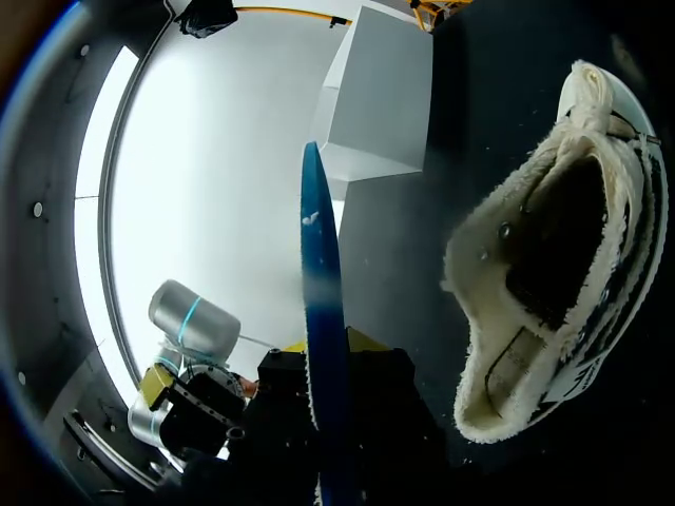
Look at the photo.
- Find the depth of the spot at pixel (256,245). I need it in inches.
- 53.6 in.
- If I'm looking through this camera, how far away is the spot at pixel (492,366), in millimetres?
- 129 mm.
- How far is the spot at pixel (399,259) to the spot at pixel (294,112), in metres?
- 1.348 m.
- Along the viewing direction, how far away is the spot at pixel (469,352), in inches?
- 4.5 in.
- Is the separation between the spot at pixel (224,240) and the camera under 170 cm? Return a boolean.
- True
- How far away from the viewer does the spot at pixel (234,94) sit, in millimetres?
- 1093 mm.
